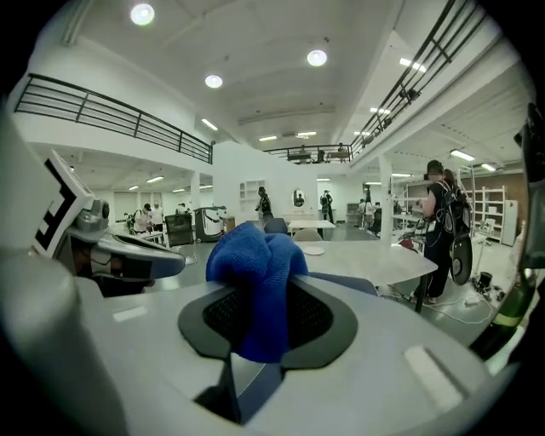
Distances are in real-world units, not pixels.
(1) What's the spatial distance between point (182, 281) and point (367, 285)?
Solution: Around 2.24 m.
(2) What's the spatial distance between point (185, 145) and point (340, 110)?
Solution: Around 6.83 m.
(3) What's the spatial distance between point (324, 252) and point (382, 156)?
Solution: Around 3.61 m.
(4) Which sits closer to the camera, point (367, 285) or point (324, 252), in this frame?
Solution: Point (367, 285) is the nearer one.
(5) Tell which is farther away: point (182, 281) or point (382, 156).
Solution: Farther: point (382, 156)
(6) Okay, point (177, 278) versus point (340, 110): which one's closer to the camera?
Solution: Point (177, 278), it seems.
